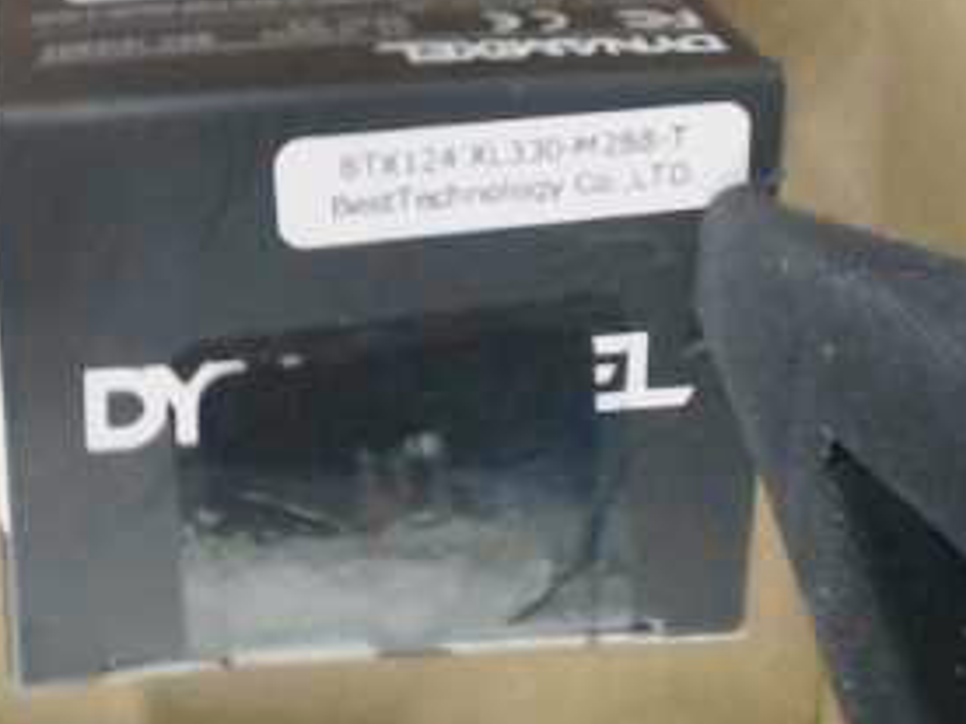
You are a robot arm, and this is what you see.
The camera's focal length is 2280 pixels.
Could you tell me how long the white label at pixel <610, 166> is in the real world, in m? 0.034 meters
